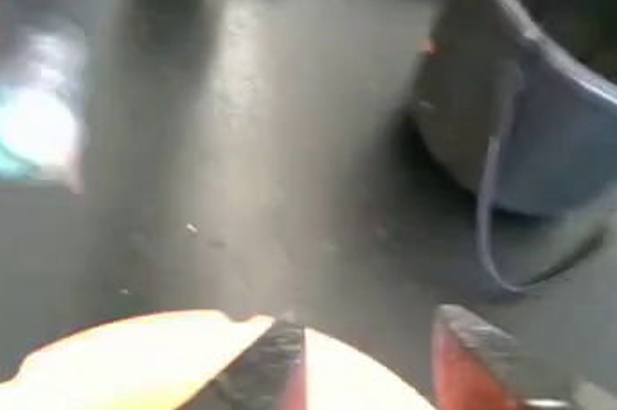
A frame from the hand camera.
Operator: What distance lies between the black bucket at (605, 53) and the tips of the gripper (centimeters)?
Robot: Roughly 36.3 cm.
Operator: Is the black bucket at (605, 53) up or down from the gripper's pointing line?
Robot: Up.
